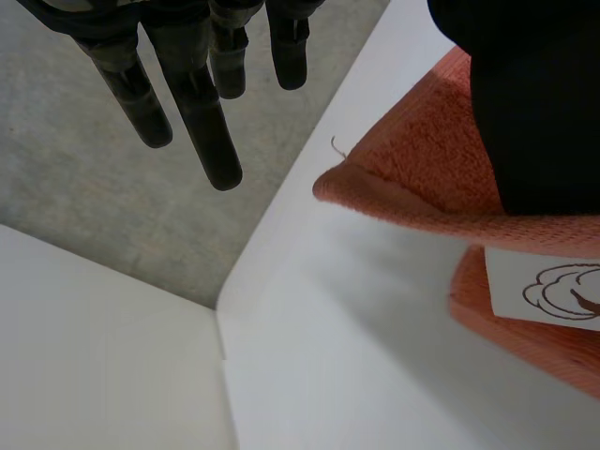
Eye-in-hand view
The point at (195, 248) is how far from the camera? around 578 mm
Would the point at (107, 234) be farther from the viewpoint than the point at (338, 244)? yes
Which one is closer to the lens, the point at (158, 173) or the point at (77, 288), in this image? the point at (77, 288)
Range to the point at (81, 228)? around 519 mm
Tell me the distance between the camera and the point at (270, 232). around 528 mm
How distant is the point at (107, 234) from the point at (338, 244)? around 366 mm
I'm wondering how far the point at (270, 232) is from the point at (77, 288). around 252 mm
